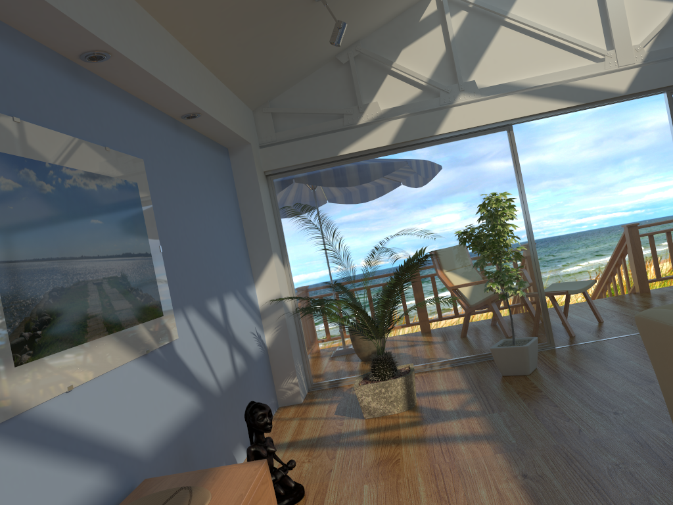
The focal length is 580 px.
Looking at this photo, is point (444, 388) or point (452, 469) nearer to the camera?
point (452, 469)

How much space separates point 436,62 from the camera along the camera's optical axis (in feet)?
16.7

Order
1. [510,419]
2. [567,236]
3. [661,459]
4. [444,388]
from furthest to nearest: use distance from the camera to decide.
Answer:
[567,236] > [444,388] > [510,419] > [661,459]

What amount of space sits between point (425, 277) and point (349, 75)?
1.91 m

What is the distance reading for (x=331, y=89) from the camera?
5.17 metres

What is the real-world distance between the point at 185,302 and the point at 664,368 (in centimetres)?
240

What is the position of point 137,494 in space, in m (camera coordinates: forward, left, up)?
(2.15, 0.74, -0.89)

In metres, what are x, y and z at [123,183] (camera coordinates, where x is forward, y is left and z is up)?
(2.71, 0.99, 0.32)

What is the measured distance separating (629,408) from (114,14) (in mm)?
3333

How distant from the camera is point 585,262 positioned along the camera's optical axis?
1127 cm

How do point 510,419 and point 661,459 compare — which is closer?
point 661,459

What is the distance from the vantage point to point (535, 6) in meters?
5.00

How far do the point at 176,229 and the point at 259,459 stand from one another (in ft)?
4.36

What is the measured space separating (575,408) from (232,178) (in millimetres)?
3071

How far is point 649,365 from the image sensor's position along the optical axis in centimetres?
402

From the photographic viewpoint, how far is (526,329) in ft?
16.7

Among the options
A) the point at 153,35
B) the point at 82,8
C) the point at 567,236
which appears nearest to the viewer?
the point at 82,8

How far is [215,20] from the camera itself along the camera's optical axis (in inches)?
133

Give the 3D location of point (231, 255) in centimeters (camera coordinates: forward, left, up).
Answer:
(432, 78, -2)

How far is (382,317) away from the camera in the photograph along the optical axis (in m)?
4.13

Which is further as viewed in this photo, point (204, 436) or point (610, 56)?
point (610, 56)

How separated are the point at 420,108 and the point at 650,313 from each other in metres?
2.92

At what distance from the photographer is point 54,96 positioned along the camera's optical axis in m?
2.26
